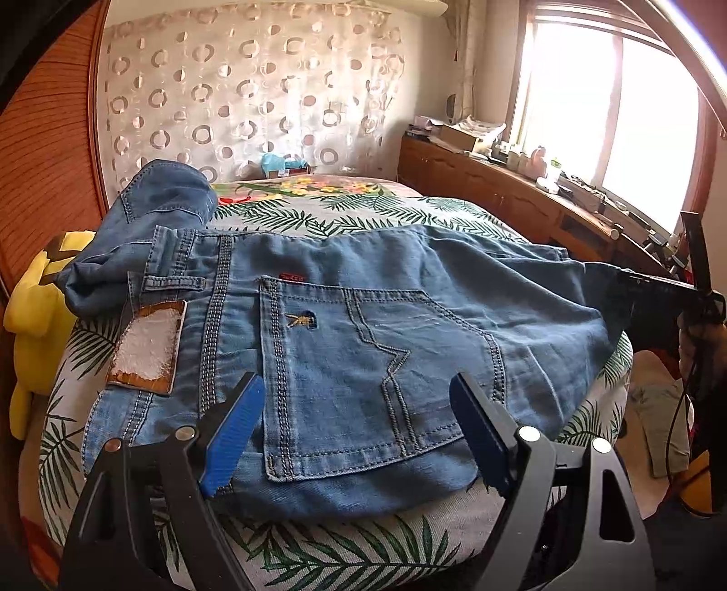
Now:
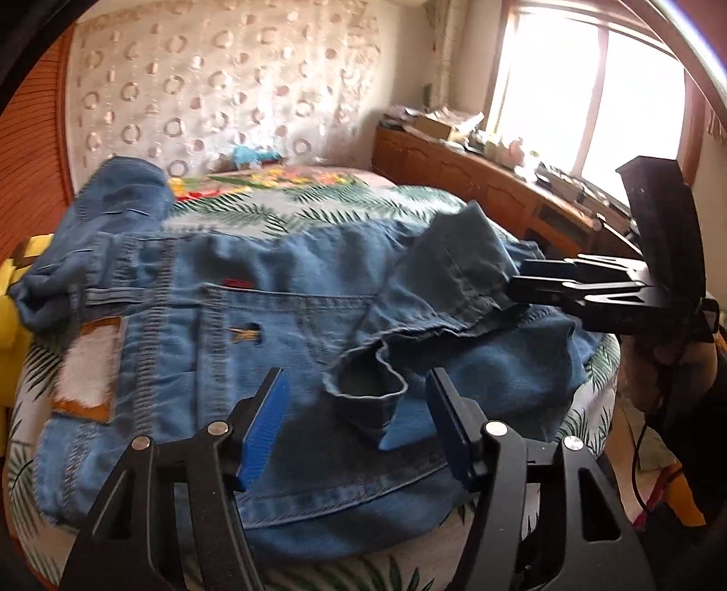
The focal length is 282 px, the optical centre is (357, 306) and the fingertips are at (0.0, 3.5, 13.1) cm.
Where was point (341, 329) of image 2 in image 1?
[384, 317]
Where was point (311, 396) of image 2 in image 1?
[360, 371]
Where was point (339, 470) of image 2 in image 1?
[385, 431]
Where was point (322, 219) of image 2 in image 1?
[359, 226]
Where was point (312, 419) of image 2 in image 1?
[361, 390]
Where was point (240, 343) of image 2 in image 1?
[295, 327]
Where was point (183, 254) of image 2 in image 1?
[239, 250]
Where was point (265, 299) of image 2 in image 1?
[316, 291]
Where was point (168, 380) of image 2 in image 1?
[231, 356]
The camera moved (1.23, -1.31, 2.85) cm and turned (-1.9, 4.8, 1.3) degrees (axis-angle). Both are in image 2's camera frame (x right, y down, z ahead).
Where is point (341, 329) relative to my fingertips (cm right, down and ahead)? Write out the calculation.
Same point in image 1: (384, 317)
Lens distortion: small
Corrected for the turn = (384, 317) rotated by (1.9, -4.8, -1.3) degrees = (360, 307)
Parallax in y = 307 - 329 = -22 px
Pixels from centre = 307 - 306 = 1 px
Depth = (focal length × move down - pixels from centre × move ahead) / parallax = (282 × (-1.31) - 1 × 2.85) / (-22) = (-369.42 - 2.85) / (-22) = -372.27 / (-22) = 16.9 cm
Right of the camera = (x - centre x) × depth / focal length = (341 - 357) × 16.9 / 282 = -1.0 cm
Down from the camera = (y - centre y) × depth / focal length = (329 - 306) × 16.9 / 282 = 1.4 cm
Offset = (right, down, depth) - fingertips = (-1.0, 1.4, 16.9) - (0.0, 3.5, 13.1) = (-1.0, -2.1, 3.8) cm
Is that point where the fingertips would close? no
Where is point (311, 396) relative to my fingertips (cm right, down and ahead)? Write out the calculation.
Same point in image 1: (360, 371)
Lens distortion: too large to triangulate
Depth by eye ≈ 13.9 cm
Right of the camera ≈ -2.4 cm
Down from the camera ≈ 4.6 cm
Offset = (right, down, depth) - fingertips = (-2.4, 4.6, 13.9) - (0.0, 3.5, 13.1) = (-2.4, 1.1, 0.8) cm
Is that point where the fingertips would close? maybe
